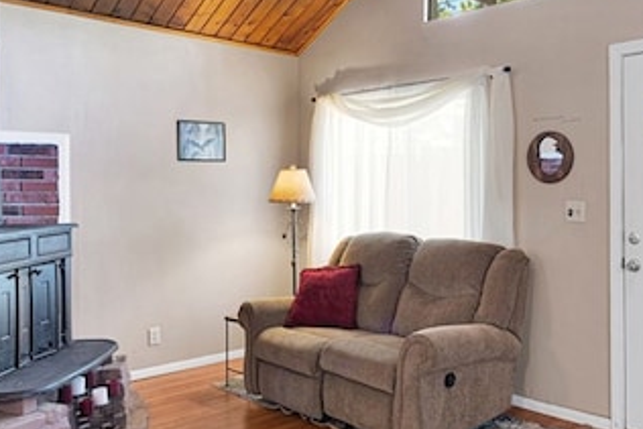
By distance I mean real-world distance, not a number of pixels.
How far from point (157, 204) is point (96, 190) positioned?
0.41 metres

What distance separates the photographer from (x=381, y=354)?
320 cm

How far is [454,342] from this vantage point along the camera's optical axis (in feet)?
10.2

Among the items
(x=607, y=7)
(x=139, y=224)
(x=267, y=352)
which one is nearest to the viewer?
(x=607, y=7)

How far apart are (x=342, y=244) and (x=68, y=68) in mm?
2020

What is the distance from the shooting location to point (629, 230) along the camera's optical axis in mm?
3141

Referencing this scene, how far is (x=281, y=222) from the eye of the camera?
5.30m

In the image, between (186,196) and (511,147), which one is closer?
(511,147)

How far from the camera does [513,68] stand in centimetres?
363

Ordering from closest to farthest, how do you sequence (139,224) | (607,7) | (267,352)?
(607,7) < (267,352) < (139,224)

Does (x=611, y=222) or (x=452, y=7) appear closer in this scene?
(x=611, y=222)

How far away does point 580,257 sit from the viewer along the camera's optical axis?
132 inches

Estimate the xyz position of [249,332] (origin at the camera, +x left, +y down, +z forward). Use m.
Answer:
(0.39, 0.67, 3.98)

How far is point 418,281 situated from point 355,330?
1.51ft

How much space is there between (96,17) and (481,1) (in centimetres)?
243

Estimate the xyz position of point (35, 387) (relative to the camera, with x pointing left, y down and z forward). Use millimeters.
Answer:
(1164, 703, 3029)

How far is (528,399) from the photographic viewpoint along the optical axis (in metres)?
3.64

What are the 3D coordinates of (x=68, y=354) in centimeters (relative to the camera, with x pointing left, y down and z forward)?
(123, 68, 357)

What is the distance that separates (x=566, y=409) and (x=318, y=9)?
3190 millimetres

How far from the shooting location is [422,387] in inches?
120

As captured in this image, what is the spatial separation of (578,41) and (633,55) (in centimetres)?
33

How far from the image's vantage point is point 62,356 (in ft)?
11.6
